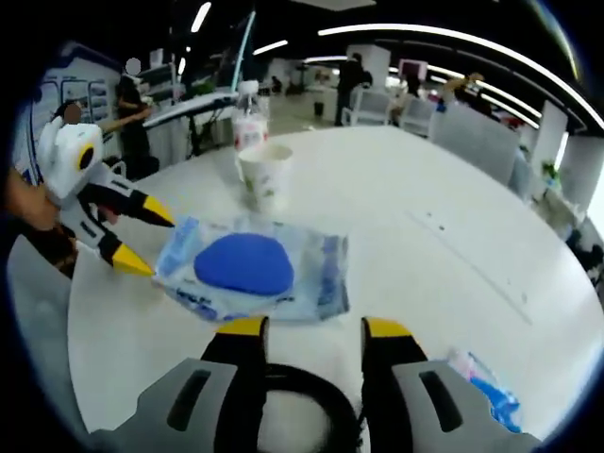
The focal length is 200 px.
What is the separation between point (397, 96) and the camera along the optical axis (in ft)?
6.59

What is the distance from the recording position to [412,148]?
1.871 feet

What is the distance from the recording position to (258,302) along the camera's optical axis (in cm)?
17.5

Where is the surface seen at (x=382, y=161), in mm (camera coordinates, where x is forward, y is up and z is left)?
(441, 163, -172)

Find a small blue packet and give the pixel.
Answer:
(484, 389)

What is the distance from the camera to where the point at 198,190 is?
0.32 metres

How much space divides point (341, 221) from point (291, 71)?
544.4 cm

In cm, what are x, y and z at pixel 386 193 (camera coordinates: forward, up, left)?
(33.1, 6.3, -13.2)

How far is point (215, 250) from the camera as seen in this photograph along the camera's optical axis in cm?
20.7

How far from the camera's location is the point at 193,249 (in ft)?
0.71

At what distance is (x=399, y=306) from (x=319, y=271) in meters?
0.09

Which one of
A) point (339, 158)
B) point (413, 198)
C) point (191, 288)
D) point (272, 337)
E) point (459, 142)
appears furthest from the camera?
point (459, 142)

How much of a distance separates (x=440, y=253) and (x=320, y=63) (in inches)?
215.66

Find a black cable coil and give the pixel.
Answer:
[300,389]

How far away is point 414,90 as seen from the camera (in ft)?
6.25

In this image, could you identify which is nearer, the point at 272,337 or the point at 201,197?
the point at 272,337

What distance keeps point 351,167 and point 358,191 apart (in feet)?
0.32

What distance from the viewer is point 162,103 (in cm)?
264.0

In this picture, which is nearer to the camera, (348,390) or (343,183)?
(348,390)
